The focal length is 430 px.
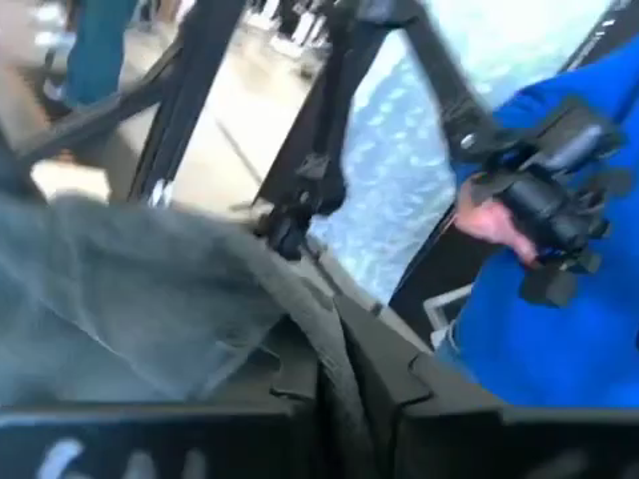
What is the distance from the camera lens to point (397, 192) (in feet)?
7.940

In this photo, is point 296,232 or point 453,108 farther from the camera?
point 296,232

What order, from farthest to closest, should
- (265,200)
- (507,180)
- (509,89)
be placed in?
(265,200), (509,89), (507,180)

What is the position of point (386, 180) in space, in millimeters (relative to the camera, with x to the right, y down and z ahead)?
(374, -333, 2465)

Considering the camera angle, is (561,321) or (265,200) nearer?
(561,321)

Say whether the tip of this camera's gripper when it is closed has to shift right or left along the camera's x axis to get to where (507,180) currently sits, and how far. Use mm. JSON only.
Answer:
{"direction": "right", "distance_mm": 216}

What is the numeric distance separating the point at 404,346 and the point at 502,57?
2392 mm

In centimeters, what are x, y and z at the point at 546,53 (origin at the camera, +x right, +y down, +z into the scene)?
(102.7, -84.3, 201.5)

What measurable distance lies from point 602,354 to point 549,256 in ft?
0.526

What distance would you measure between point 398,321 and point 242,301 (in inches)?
92.87

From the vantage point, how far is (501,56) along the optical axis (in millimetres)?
2127

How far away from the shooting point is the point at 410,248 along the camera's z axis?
92.80 inches

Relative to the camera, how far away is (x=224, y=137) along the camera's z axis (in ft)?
10.927

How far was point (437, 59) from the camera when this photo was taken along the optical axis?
583 millimetres

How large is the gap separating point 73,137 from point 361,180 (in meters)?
2.224

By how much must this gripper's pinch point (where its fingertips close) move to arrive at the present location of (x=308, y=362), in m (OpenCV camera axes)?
(-0.005, 0.000, -0.039)

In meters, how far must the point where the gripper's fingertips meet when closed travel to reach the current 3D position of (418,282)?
2.253

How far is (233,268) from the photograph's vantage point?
0.347ft

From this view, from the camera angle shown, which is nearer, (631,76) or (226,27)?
(226,27)

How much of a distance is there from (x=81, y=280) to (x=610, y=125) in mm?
549

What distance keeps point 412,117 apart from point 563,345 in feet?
6.326

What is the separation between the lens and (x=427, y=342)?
2.297 m

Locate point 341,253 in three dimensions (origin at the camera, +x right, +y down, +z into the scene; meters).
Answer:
(0.129, 0.086, 2.652)

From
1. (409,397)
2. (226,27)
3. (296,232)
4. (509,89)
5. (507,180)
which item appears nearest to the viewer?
(409,397)

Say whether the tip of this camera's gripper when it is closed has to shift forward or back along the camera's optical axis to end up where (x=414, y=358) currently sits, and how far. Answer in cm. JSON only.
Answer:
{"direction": "back", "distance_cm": 3.7}

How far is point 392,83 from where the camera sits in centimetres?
241.1

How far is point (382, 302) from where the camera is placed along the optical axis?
2.450 m
